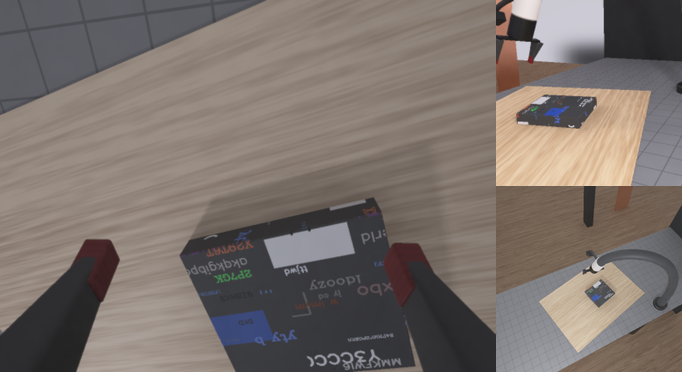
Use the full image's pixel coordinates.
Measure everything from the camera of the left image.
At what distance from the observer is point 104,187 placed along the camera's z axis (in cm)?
24.9

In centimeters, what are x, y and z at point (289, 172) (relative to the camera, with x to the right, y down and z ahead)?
(3.0, -1.0, 21.8)

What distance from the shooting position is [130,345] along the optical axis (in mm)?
318

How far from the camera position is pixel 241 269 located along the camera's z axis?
0.228 metres

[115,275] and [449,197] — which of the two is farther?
[115,275]

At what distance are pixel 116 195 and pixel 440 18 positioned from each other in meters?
0.254

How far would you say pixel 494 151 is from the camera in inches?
7.54

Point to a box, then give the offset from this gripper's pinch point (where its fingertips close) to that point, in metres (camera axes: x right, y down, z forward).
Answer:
[303,292], offset (0.041, 0.056, 0.117)

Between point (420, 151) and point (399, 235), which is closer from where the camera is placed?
point (420, 151)

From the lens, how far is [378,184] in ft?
0.693

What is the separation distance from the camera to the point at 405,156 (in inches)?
7.92

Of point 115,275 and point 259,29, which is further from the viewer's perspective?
point 115,275

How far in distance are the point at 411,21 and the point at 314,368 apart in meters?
0.264

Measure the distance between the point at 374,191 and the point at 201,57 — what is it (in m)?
0.150

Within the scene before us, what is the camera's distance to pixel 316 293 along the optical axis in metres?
0.225

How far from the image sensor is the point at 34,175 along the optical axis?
0.256 meters

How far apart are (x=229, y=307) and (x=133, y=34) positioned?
0.214 meters

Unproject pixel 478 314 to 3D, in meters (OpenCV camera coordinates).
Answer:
(0.182, 0.102, 0.237)
